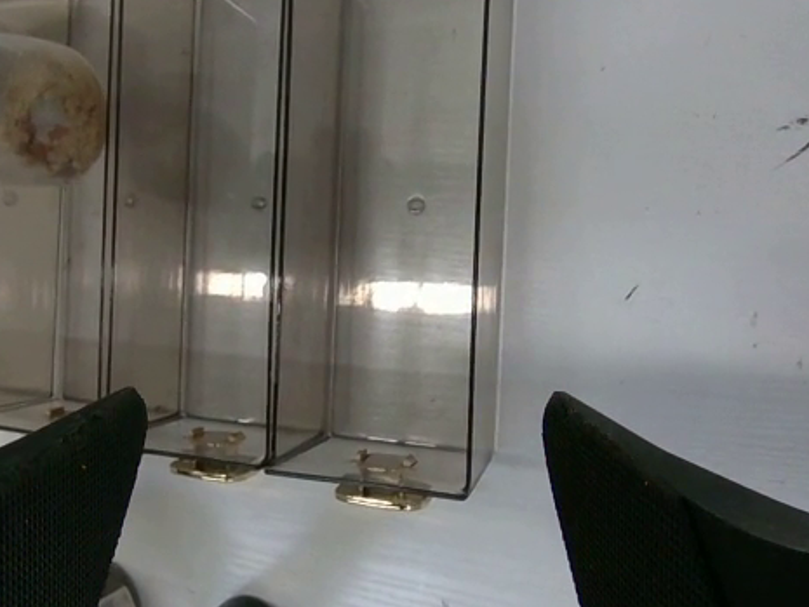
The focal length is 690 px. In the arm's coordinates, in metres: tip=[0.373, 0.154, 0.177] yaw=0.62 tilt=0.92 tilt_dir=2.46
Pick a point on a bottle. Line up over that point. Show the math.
Bottle: pixel (2, 108)
Where the gripper would land: (482, 362)
Offset right in the picture ≈ -0.162 m
Offset up in the picture ≈ 0.100 m
Picture right, in the arm's axes = (cos(yaw), sin(yaw)) = (cos(0.62), sin(0.62)) = (0.814, 0.581)
Picture up, in the arm's axes = (-sin(yaw), cos(yaw)) = (-0.581, 0.814)
Move = offset right × picture right + offset up × picture up = -0.162 × (0.814, 0.581) + 0.100 × (-0.581, 0.814) = (-0.190, -0.013) m
Goal = tip + move = (0.373, 0.154) + (-0.190, -0.013) = (0.183, 0.141) m
Length of the move = √((-0.190)² + (-0.013)²) = 0.190 m
Lined up to begin with (within 0.02 m)? 0.190 ≥ 0.02, so no
